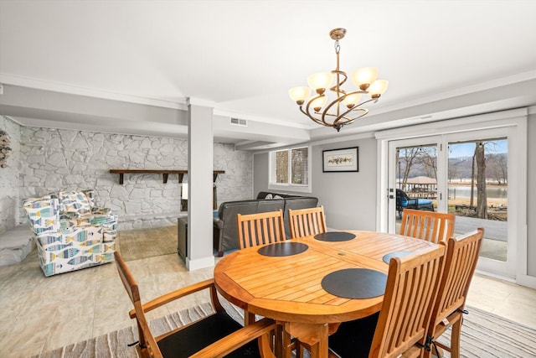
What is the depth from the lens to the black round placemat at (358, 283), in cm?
136.3
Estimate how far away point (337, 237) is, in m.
2.314
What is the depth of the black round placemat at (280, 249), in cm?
194.7
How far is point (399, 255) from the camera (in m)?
1.816
